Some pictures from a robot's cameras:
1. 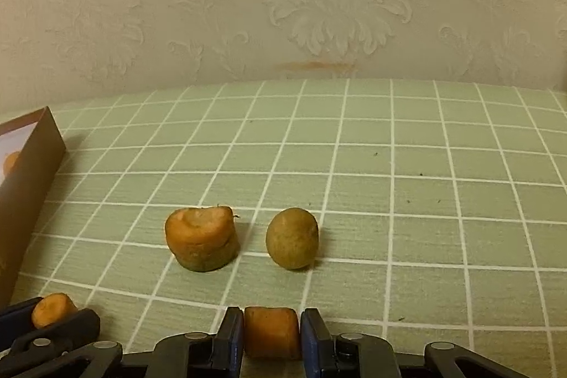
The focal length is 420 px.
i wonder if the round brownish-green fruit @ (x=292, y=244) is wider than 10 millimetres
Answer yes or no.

yes

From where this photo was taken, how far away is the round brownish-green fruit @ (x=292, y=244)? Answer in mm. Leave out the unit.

189

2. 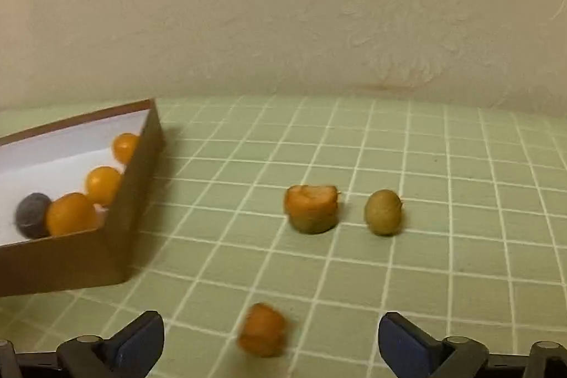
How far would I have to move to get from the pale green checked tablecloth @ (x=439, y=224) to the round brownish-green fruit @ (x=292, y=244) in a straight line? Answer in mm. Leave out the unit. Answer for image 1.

82

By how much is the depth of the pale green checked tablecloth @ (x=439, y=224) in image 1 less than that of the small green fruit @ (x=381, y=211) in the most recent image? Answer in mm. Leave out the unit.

45

